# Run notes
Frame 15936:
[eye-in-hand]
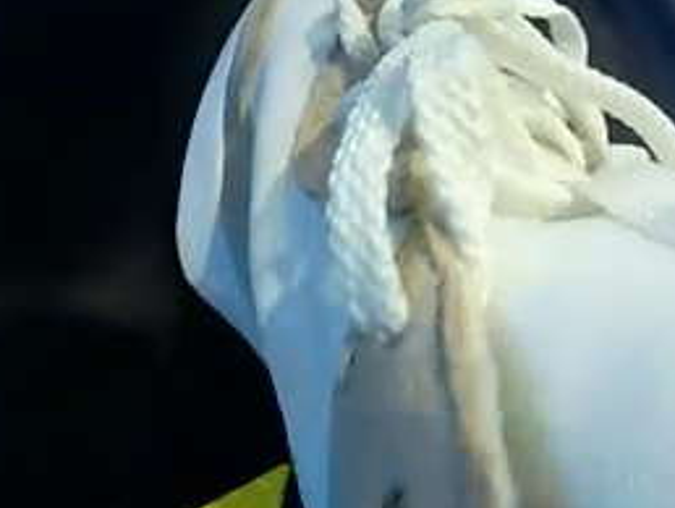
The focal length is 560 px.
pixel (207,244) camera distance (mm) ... 132
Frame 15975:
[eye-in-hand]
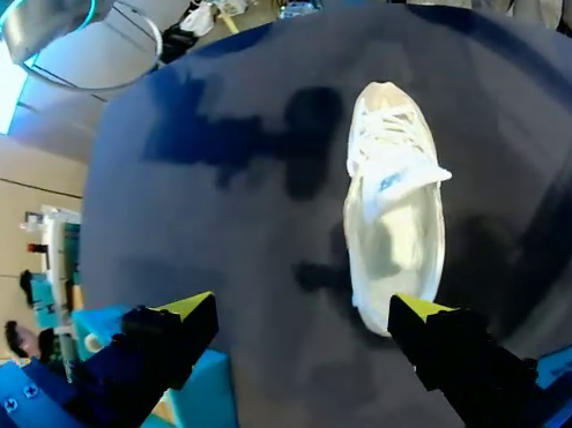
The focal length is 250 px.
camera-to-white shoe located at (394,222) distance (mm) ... 246
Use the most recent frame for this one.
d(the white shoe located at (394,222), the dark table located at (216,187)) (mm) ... 274
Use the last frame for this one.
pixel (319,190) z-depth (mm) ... 320
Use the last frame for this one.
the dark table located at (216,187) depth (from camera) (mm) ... 386
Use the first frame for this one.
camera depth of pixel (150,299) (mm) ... 142
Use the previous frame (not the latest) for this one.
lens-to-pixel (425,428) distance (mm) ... 62
